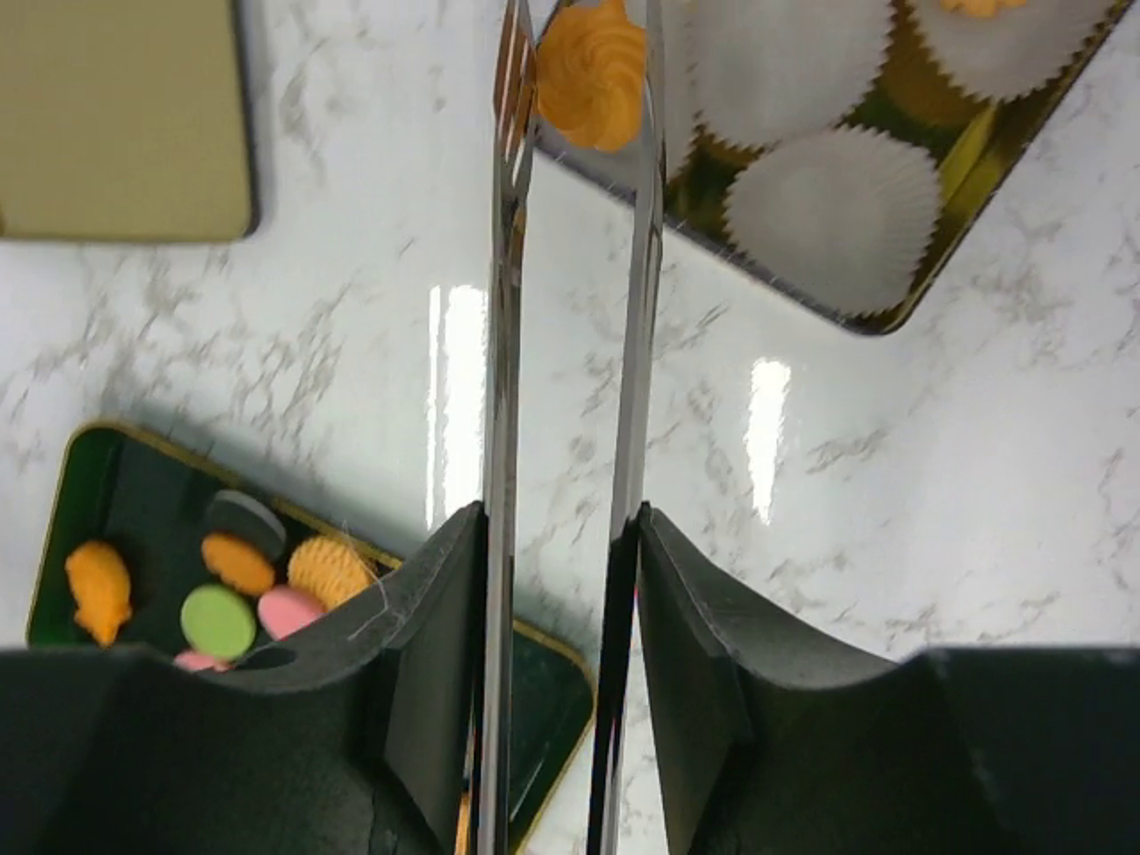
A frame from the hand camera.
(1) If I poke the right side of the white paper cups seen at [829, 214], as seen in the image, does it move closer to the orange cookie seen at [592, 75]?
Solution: yes
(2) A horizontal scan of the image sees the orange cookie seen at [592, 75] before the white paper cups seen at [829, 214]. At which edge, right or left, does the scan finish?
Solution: right
